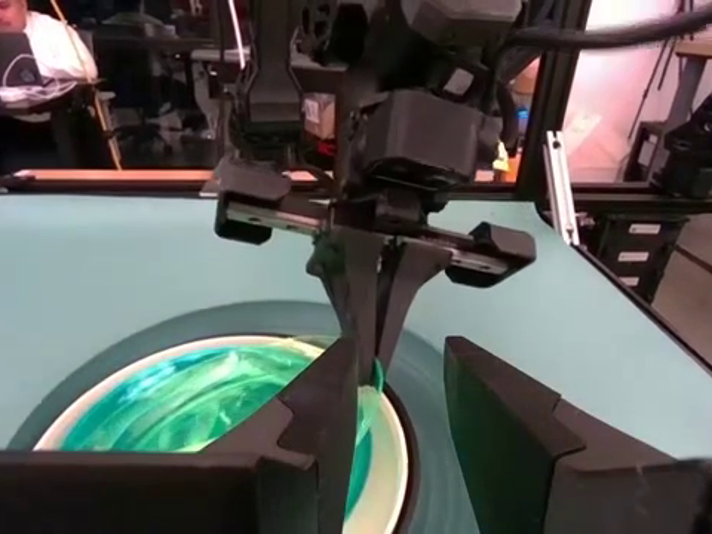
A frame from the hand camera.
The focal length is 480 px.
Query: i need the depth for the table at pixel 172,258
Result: Roughly 0.494 meters.
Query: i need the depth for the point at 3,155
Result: Roughly 2.031 meters.
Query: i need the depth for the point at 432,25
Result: Roughly 0.226 meters.
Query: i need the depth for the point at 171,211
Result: Roughly 0.597 meters.
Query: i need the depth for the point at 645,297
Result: Roughly 0.738 meters.
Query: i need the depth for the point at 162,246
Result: Roughly 0.516 meters.
